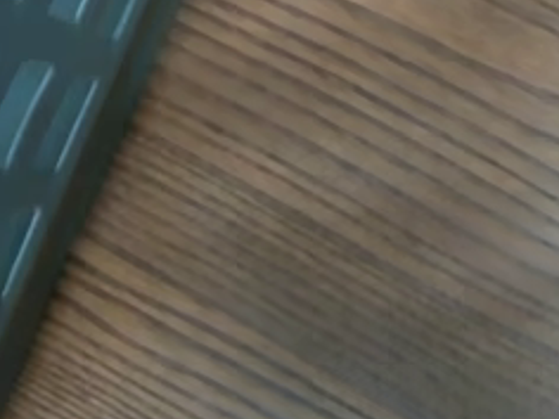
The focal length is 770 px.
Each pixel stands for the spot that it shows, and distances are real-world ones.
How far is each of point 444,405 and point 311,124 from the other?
96mm

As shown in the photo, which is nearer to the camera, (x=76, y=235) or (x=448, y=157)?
(x=448, y=157)

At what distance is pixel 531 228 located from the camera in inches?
8.71

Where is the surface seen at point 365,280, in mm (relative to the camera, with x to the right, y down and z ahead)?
(27, 22, 237)

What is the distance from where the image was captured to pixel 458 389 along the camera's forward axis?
0.23m

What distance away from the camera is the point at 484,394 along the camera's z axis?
22.4 cm

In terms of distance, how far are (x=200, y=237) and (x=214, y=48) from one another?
0.06 meters

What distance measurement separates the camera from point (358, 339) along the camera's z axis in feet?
0.78

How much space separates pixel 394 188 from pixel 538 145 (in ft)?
0.15

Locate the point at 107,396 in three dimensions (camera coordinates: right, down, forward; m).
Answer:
(-0.053, 0.061, 0.263)

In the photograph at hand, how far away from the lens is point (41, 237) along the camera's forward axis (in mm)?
227

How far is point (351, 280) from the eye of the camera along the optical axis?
238 mm

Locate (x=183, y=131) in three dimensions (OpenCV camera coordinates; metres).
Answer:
(-0.028, -0.024, 0.256)

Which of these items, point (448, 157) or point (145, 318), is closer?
point (448, 157)

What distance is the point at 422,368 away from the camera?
0.23 m

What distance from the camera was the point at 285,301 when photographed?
0.24 metres

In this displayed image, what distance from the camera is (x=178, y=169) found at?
0.26 meters

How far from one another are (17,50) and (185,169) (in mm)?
87

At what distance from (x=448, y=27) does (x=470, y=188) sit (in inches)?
1.93

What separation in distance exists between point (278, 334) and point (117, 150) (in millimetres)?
78

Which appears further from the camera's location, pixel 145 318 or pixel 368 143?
pixel 145 318
